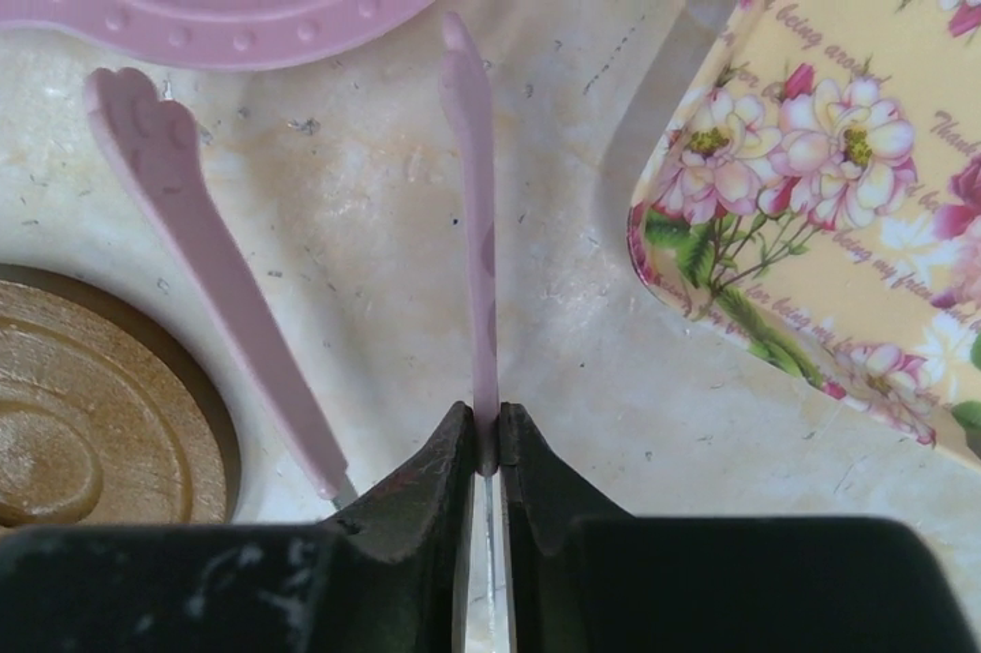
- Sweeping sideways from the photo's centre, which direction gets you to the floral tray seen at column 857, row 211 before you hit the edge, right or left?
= right
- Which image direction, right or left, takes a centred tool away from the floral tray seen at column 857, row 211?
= left
